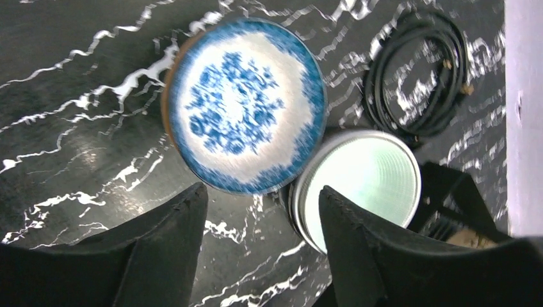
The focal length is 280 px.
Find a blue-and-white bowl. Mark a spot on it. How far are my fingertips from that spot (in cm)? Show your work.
Where the fingertips would meet: pixel (261, 189), depth ≈ 14.9 cm
Blue-and-white bowl: pixel (244, 97), depth ≈ 22.6 cm
Ahead = object depth − fingertip depth = 22.6 − 14.9 = 7.7 cm
Right of the fingertips ≈ -1.6 cm
Down from the fingertips ≈ -6.6 cm
Total distance = √(ahead² + right² + down²) = √(7.7² + (-1.6)² + (-6.6)²) = 10.3 cm
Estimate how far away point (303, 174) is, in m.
0.224
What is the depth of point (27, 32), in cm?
18.9
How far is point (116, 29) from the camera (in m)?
0.209
